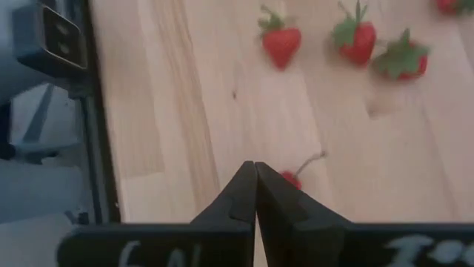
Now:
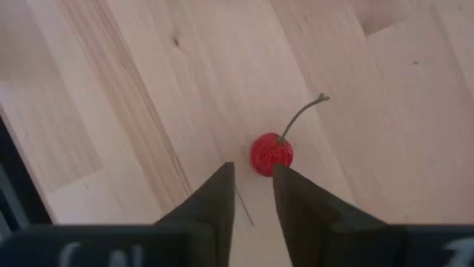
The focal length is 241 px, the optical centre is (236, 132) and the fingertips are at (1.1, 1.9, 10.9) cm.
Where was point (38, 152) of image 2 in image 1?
[124, 148]
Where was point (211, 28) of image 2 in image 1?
[260, 91]
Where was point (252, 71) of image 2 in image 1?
[283, 125]
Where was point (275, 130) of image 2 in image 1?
[291, 169]
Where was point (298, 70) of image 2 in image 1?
[315, 129]
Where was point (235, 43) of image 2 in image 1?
[275, 104]
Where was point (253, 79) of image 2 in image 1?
[282, 130]
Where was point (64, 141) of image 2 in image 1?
[143, 145]
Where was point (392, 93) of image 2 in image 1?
[383, 160]
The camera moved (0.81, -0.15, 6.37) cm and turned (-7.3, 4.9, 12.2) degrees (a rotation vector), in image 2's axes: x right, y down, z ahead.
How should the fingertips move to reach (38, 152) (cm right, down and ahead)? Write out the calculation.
In image 1: (124, 148)
Lens distortion: small
Corrected for the turn = (124, 148) rotated by (7.3, -4.9, -12.2) degrees = (102, 144)
Shift in x = 102 - 38 = 64 px
Pixels from centre = 102 - 236 = -134 px
Depth = (focal length × move right - pixels from centre × move ahead) / shift = (241 × 0.81 - (-134) × 6.37) / 64 = (195.21 - (-853.58)) / 64 = 1048.79 / 64 = 16.4 cm
Right of the camera = (x - centre x) × depth / focal length = (38 - 236) × 16.4 / 241 = -13.5 cm
Down from the camera = (y - centre y) × depth / focal length = (152 - 132) × 16.4 / 241 = 1.4 cm
From the fingertips = (right, down, depth) - fingertips = (-13.5, 1.4, 16.4) - (1.1, 1.9, 10.9) = (-14.6, -0.5, 5.5) cm
Would closing now pinch that exact spot? no
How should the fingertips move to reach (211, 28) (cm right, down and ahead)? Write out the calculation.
In image 1: (260, 91)
Lens distortion: small
Corrected for the turn = (260, 91) rotated by (7.3, -4.9, -12.2) degrees = (227, 57)
Shift in y = 57 - 28 = 29 px
Pixels from centre = 57 - 132 = -75 px
Depth = (focal length × move down - pixels from centre × move ahead) / shift = (241 × (-0.15) - (-75) × 6.37) / 29 = (-36.15 - (-477.75)) / 29 = 441.6 / 29 = 15.2 cm
Right of the camera = (x - centre x) × depth / focal length = (211 - 236) × 15.2 / 241 = -1.6 cm
Down from the camera = (y - centre y) × depth / focal length = (28 - 132) × 15.2 / 241 = -6.6 cm
From the fingertips = (right, down, depth) - fingertips = (-1.6, -6.6, 15.2) - (1.1, 1.9, 10.9) = (-2.7, -8.5, 4.3) cm
Would closing now pinch that exact spot? no
